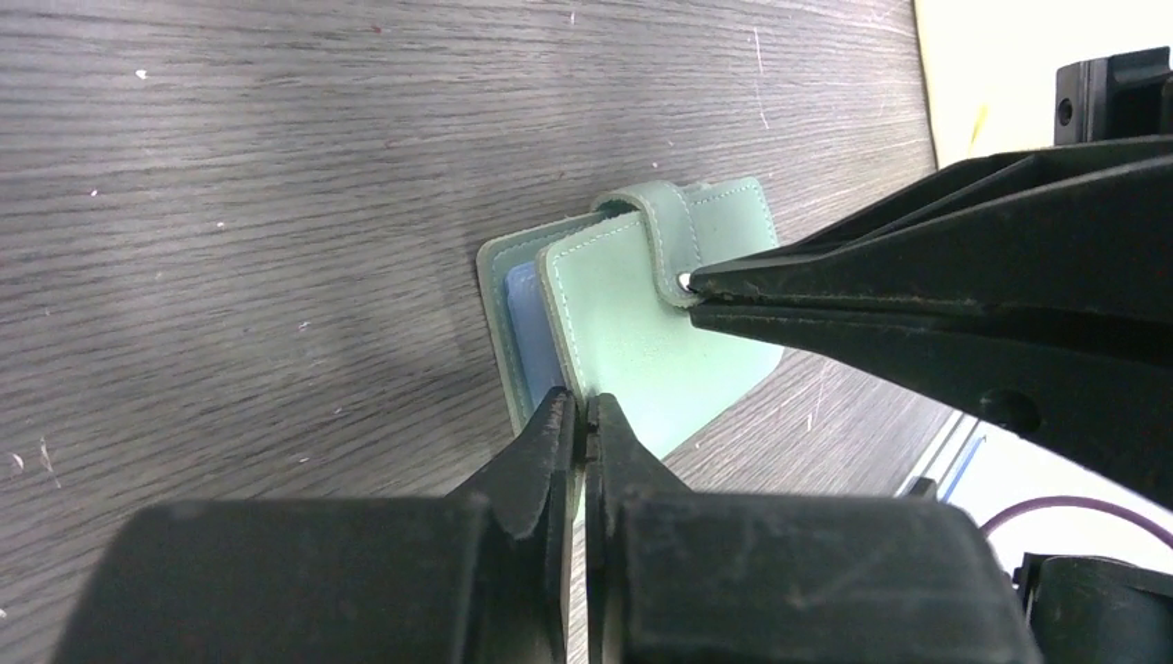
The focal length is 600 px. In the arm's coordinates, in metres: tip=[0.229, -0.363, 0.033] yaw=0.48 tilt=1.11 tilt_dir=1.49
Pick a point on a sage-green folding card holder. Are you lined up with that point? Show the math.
Sage-green folding card holder: pixel (613, 255)
Going straight down, the gripper lands at: (576, 407)
Gap right in the picture: about 0.006 m
Gap up in the picture: about 0.037 m
Picture right, in the arm's axes = (cos(yaw), sin(yaw)) = (cos(0.48), sin(0.48)) = (0.887, 0.462)
Picture up, in the arm's axes = (-sin(yaw), cos(yaw)) = (-0.462, 0.887)
Move = gap right * picture right + gap up * picture up = 0.006 * (0.887, 0.462) + 0.037 * (-0.462, 0.887) = (-0.012, 0.036) m
Target = tip + move = (0.229, -0.363) + (-0.012, 0.036) = (0.217, -0.327) m
Length of the move = sqrt((-0.012)^2 + 0.036^2) = 0.038 m
Lined up (within 0.02 m)? 0.038 >= 0.02, so no
